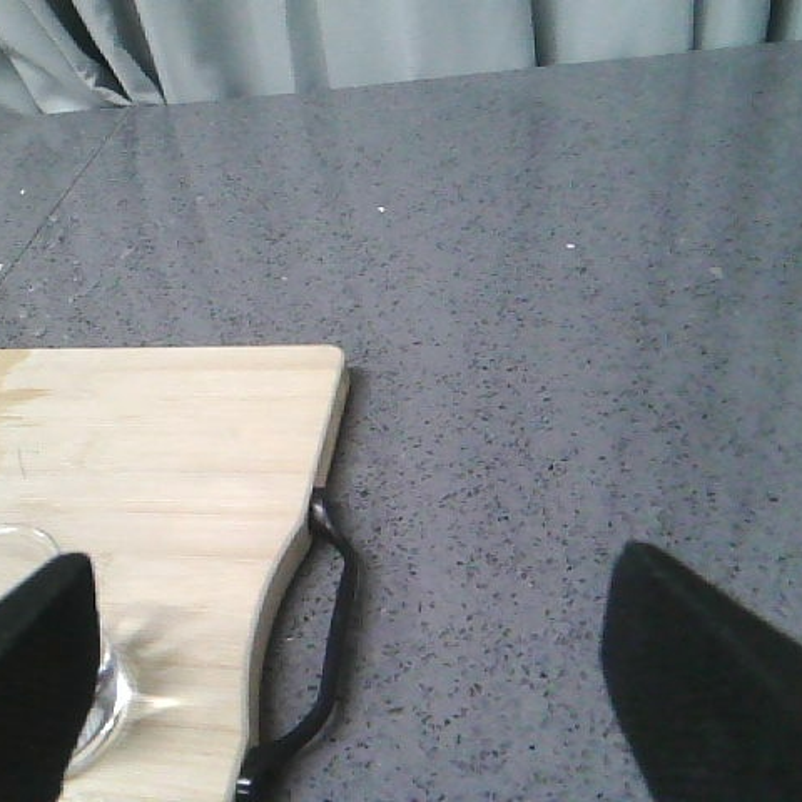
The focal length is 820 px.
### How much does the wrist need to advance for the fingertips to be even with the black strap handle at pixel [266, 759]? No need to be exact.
8 centimeters

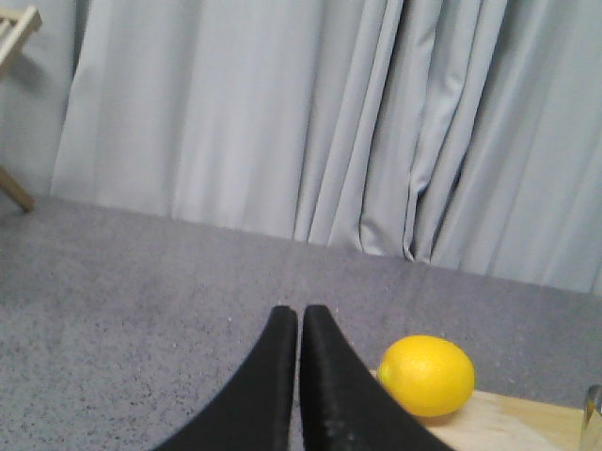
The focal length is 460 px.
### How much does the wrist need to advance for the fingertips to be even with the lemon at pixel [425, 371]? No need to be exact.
21 centimeters

